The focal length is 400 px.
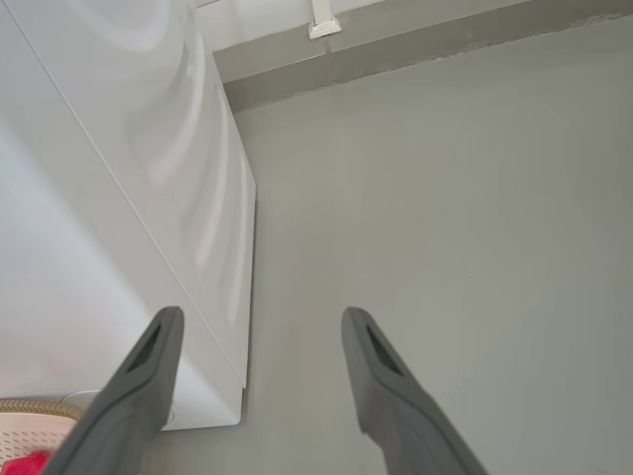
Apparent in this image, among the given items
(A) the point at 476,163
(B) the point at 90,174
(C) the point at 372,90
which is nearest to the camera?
(B) the point at 90,174

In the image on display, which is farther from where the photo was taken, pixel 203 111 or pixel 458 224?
pixel 458 224

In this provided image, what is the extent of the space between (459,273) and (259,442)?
1.057 ft

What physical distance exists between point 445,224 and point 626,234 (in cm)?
20.3

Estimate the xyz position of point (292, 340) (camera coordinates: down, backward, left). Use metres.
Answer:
(0.131, -0.499, 0.031)

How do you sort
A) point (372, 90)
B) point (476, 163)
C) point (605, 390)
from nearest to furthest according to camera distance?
point (605, 390) → point (476, 163) → point (372, 90)

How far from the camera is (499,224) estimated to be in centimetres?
58.9

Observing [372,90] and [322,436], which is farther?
[372,90]

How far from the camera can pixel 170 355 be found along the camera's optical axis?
8.5 centimetres

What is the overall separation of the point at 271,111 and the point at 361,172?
366 mm

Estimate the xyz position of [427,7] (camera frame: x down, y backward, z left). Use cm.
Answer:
(-52.9, -104.6, -25.1)

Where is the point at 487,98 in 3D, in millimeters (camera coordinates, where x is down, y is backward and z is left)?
(-252, -834, -311)

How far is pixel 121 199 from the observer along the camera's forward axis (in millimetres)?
248

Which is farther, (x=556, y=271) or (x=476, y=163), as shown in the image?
(x=476, y=163)

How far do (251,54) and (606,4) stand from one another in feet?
2.518

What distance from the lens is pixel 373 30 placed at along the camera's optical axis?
1.015 meters

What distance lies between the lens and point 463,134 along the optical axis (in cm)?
76.2

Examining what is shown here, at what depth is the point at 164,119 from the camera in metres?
0.354

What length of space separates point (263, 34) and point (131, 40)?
921 mm

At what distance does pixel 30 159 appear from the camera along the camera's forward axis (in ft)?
0.580

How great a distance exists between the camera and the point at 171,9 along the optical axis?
43.6 cm

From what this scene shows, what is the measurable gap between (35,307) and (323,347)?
1.068 ft

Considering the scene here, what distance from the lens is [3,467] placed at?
0.342 metres
